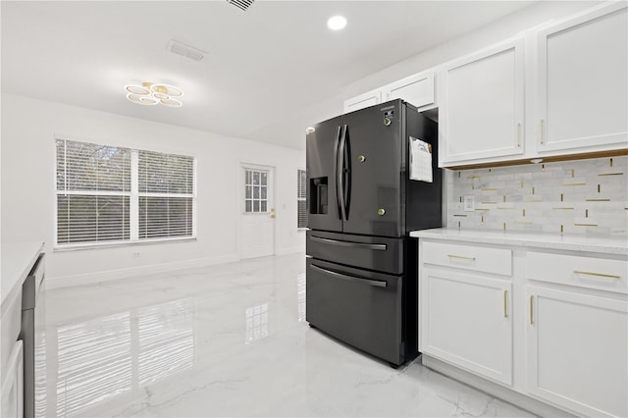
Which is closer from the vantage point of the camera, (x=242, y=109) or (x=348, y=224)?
(x=348, y=224)

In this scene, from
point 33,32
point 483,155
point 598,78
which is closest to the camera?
point 598,78

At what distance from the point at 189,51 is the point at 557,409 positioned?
366 cm

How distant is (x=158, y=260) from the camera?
15.8 feet

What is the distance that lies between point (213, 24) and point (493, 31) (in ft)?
7.22

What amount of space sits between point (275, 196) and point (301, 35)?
4401 millimetres

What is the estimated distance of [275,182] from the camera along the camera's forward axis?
21.6 feet

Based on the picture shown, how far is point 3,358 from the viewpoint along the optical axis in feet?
2.13

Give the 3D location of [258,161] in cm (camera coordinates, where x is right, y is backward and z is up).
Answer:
(-120, -625, 103)

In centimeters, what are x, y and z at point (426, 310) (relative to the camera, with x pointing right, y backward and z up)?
(74, -189, -67)

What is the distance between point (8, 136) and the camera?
361cm

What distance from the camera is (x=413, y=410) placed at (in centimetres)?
155

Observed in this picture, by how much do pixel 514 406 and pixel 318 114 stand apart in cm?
401

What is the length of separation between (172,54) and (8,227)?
10.3 feet

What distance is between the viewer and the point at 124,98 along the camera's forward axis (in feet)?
12.4

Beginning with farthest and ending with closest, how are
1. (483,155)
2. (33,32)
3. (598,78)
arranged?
1. (33,32)
2. (483,155)
3. (598,78)

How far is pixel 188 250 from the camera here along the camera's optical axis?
5.18m

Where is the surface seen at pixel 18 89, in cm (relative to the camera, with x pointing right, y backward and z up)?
(-358, -348, 144)

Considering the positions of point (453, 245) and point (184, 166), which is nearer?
point (453, 245)

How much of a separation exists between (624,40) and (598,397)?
67.5 inches

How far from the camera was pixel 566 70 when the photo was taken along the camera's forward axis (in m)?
1.58

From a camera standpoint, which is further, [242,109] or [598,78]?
[242,109]

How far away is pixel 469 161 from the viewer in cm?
196
